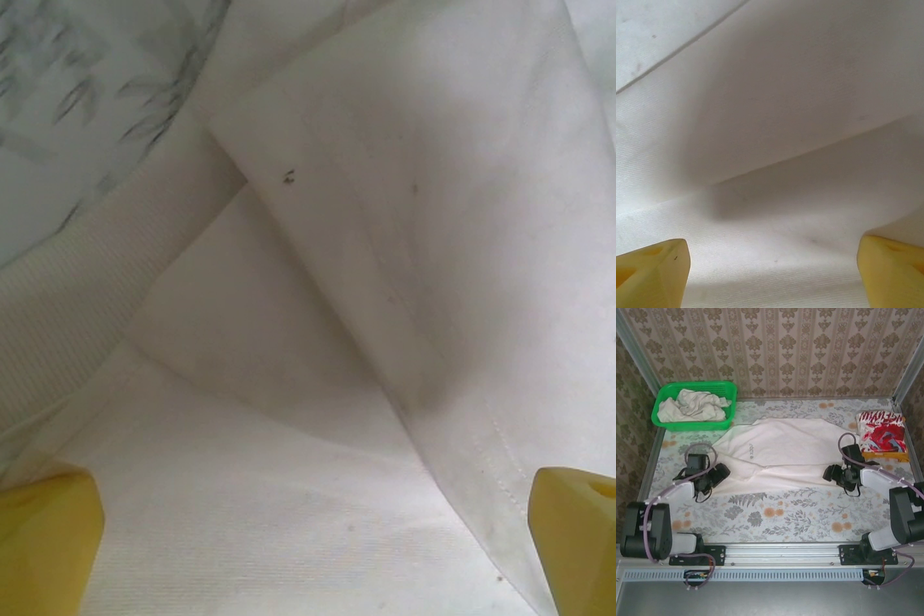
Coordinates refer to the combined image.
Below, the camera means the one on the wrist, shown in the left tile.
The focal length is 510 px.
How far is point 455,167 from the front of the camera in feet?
0.42

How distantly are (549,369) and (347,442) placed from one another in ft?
0.23

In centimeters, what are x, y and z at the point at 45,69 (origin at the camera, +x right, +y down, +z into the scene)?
(-4.6, -4.2, 8.7)

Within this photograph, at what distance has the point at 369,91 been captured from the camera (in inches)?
4.54

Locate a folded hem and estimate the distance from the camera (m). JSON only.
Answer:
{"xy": [403, 256], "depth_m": 0.123}

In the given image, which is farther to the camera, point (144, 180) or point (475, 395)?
point (475, 395)

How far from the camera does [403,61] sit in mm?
118

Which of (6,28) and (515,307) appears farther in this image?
(515,307)

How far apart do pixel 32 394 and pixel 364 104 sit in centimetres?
9.1

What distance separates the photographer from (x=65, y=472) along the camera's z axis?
0.305 feet

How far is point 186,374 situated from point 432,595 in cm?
9.7

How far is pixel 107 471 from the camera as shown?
97 millimetres

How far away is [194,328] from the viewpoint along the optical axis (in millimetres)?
103

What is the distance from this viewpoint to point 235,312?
107 mm

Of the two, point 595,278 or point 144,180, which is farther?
point 595,278

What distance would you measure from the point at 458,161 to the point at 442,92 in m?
0.02

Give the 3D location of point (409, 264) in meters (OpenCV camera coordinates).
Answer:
(0.025, -0.011, 0.124)

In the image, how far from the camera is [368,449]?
0.12 m
